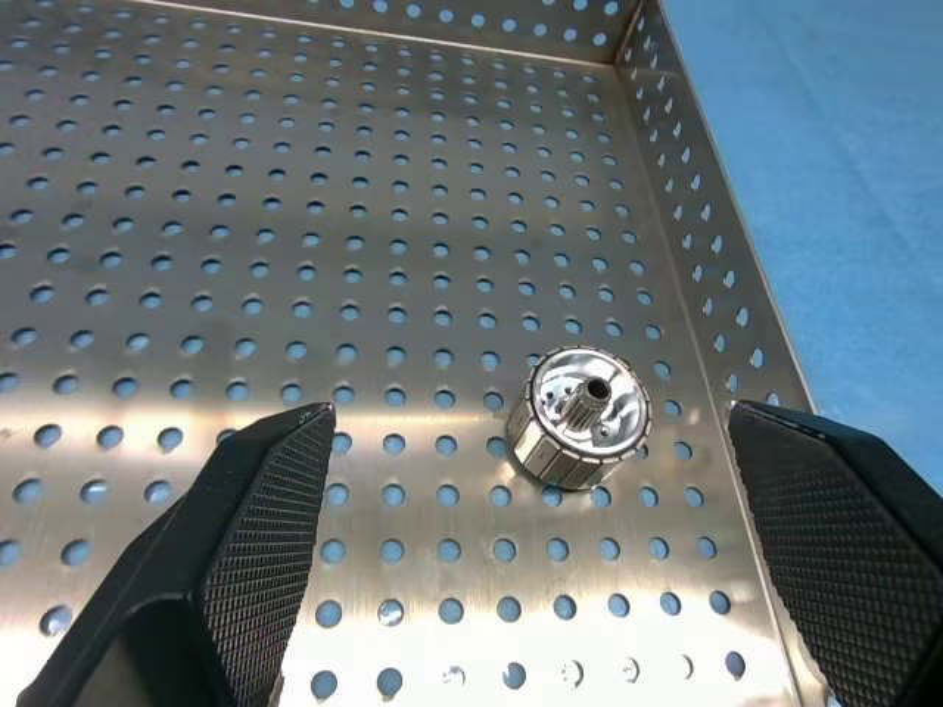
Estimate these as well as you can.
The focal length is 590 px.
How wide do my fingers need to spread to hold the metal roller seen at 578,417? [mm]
50 millimeters
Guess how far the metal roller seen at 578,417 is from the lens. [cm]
18.1 centimeters
